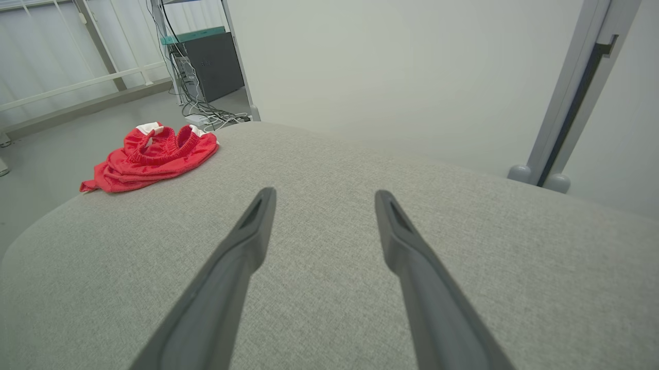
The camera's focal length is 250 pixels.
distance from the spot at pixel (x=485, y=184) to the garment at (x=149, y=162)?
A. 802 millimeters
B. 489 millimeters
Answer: B
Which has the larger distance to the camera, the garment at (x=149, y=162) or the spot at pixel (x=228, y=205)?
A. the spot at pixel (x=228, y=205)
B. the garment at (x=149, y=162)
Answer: B
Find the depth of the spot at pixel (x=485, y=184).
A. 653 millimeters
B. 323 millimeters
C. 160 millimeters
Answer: B
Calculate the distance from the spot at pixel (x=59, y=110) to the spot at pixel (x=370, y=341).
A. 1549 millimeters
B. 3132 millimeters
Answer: B
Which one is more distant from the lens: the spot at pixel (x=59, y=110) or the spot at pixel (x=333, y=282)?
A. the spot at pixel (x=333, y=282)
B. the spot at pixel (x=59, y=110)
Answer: B
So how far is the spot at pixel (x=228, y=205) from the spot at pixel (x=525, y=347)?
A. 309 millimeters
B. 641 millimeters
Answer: A
